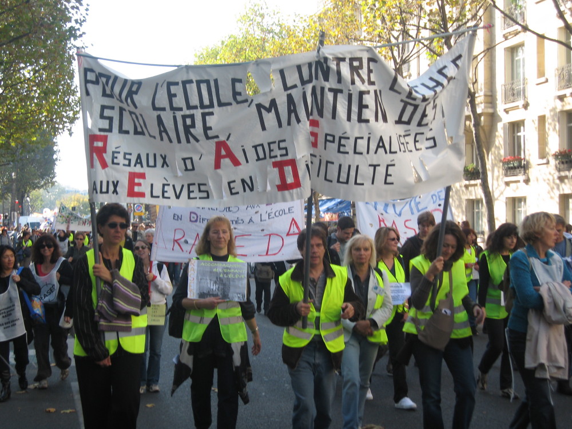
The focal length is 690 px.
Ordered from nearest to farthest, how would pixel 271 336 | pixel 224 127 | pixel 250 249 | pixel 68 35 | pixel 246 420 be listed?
pixel 224 127 < pixel 246 420 < pixel 250 249 < pixel 271 336 < pixel 68 35

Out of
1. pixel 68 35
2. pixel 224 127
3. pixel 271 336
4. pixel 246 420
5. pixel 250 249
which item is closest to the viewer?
pixel 224 127

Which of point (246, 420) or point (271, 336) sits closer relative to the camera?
point (246, 420)

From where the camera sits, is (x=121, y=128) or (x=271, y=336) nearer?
(x=121, y=128)

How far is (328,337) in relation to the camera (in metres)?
4.86

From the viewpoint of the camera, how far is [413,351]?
5.16 m

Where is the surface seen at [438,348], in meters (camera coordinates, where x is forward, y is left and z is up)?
(4.89, -1.07, -0.94)

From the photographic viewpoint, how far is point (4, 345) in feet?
24.2

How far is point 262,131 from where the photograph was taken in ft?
14.8

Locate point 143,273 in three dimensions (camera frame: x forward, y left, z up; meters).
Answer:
(4.59, 0.94, -0.39)

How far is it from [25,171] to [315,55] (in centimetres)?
6234

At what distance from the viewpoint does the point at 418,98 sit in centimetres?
462

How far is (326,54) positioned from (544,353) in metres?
2.50

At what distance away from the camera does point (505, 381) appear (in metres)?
7.14

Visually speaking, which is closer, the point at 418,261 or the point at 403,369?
the point at 418,261

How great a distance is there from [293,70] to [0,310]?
4.62m

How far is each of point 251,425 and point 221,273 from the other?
1.77 metres

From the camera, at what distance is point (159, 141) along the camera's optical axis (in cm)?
456

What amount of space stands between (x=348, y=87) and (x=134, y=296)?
6.33 feet

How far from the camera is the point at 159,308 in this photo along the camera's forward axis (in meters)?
7.25

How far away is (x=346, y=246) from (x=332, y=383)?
4.13 feet

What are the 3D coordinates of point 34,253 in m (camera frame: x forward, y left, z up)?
(7.91, 2.87, -0.45)

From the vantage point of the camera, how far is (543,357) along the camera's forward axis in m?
4.70
